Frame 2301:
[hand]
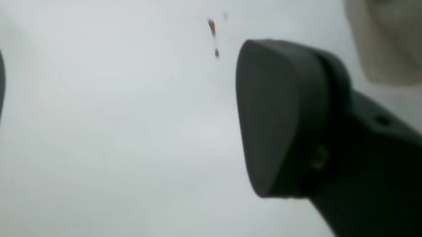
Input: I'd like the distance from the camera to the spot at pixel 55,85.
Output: Approximately 19.4 cm.
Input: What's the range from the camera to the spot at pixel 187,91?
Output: I'd say 22.2 cm.
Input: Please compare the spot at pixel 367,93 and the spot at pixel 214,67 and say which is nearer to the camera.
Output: The spot at pixel 214,67 is in front.
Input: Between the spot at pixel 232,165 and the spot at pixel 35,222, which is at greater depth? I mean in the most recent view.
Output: The spot at pixel 232,165, by depth.
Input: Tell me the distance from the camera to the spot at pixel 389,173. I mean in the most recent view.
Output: Roughly 7.2 cm from the viewpoint.
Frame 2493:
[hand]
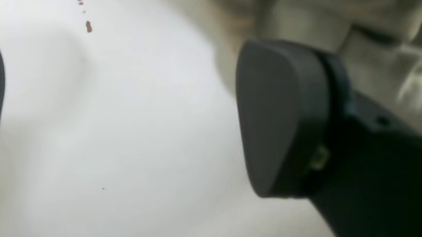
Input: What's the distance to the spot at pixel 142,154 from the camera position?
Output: That's 18.0 cm.
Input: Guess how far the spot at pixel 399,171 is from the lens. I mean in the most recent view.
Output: 7.0 cm or so.
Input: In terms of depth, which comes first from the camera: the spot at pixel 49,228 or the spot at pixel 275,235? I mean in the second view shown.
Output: The spot at pixel 49,228, it seems.
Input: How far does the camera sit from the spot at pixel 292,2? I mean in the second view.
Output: 17.7 cm or so.
